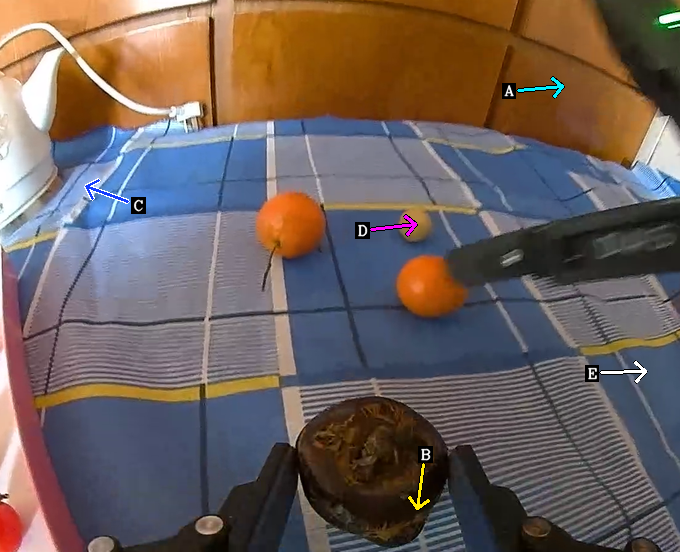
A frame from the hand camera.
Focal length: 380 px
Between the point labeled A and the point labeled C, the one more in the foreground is the point labeled C.
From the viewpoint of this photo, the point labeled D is 10in away.
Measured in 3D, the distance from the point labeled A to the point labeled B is 25in.
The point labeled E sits 7in from the camera.
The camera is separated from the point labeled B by 4in.
